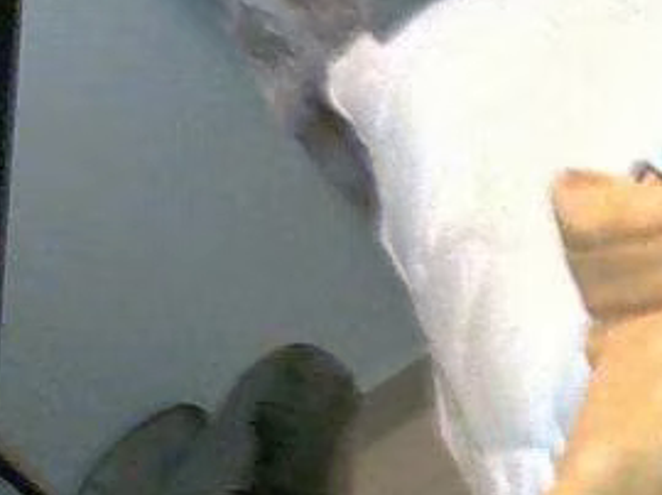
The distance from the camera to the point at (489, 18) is 34.7 inches.
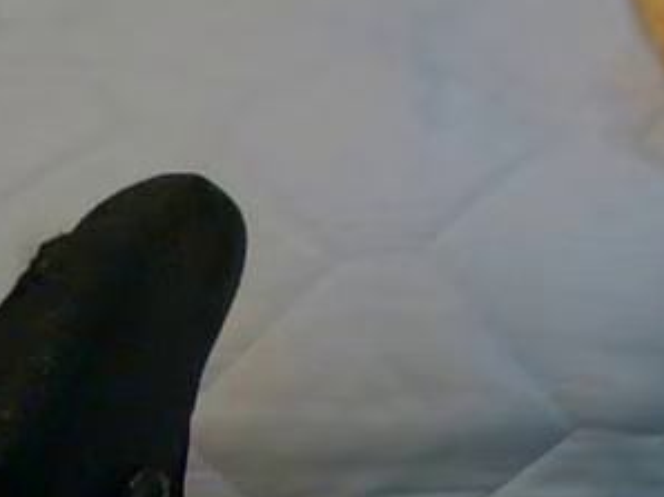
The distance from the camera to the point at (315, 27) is 17.3 inches.
